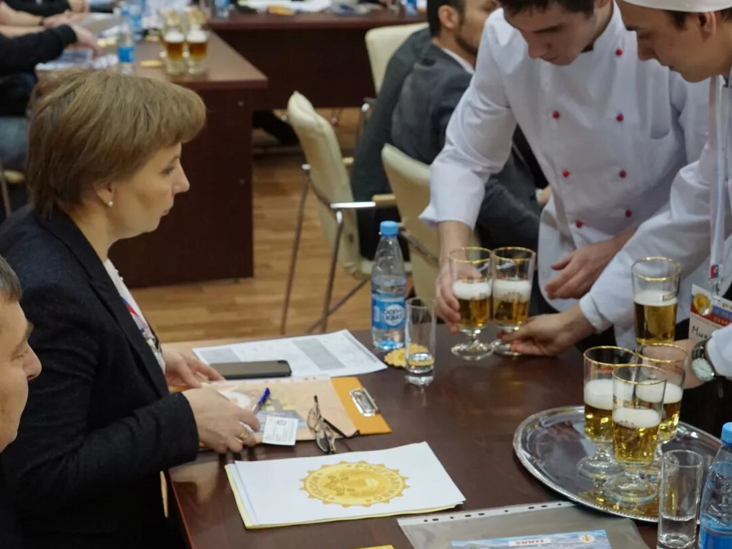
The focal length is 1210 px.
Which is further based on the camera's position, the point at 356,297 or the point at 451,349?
the point at 356,297

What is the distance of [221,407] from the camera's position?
6.04 ft

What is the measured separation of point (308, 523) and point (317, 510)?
0.11ft

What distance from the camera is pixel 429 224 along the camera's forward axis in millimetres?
2666

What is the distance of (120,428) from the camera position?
70.1 inches

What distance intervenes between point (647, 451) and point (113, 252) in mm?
3428

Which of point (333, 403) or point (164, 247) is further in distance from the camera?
point (164, 247)

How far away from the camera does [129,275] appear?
196 inches

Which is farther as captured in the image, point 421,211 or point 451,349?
point 421,211

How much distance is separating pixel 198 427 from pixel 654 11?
0.90 metres

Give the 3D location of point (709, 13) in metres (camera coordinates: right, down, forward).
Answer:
(0.49, -0.37, 1.71)

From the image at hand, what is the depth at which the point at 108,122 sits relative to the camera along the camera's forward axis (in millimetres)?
1841

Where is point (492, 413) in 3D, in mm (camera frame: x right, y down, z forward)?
(208, 227, 1971)

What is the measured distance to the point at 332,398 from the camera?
2017mm

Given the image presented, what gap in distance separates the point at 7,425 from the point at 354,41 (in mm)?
5933

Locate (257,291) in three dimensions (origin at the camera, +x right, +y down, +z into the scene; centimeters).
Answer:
(-44, 7, 497)

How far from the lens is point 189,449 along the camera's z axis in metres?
1.78

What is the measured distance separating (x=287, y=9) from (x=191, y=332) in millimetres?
3209

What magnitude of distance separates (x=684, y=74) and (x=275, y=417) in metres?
0.83

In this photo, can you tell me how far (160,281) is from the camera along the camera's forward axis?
501 cm

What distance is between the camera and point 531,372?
214 centimetres

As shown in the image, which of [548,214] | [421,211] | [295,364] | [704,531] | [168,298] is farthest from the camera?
[168,298]

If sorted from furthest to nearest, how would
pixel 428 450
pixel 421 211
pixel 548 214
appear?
pixel 421 211, pixel 548 214, pixel 428 450
